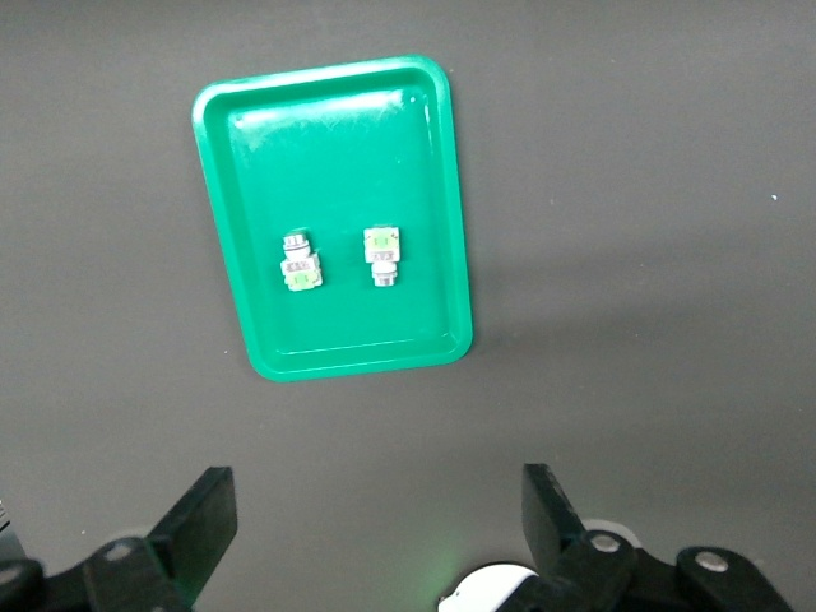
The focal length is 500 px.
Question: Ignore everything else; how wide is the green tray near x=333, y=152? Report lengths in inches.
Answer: 10.3 inches.

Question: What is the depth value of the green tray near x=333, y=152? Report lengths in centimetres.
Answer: 53.5 centimetres.

